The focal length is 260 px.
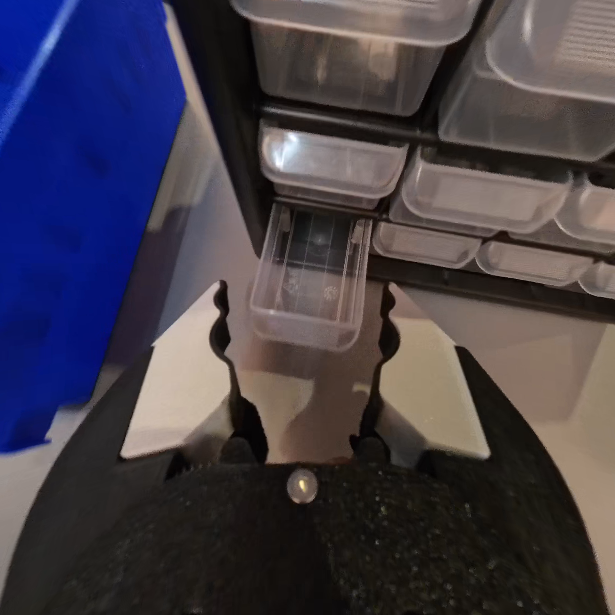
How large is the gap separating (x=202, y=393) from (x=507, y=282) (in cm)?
20.1

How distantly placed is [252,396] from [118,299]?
11.5 cm

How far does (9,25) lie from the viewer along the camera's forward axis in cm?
19.8

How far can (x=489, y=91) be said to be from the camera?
0.227 feet

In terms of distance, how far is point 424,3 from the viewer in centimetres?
5.2

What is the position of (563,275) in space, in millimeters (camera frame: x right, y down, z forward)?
(141, -18, 143)

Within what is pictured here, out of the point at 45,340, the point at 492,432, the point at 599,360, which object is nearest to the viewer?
the point at 492,432

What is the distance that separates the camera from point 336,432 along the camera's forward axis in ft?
0.544

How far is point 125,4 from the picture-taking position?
143 millimetres

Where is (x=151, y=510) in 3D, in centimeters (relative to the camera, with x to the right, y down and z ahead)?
(-2.8, 3.6, 4.6)

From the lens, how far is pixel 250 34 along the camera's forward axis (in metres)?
0.070

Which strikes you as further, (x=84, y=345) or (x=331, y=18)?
(x=84, y=345)

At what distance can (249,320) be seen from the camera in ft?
0.602

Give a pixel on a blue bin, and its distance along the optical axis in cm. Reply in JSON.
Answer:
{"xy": [73, 199], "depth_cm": 12.9}

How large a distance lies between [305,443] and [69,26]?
9.38 inches

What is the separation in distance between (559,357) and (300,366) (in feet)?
0.602

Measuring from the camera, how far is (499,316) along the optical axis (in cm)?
19.0

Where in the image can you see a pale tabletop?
(499, 382)

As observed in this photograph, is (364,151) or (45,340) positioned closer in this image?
(364,151)

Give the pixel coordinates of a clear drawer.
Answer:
[307,292]
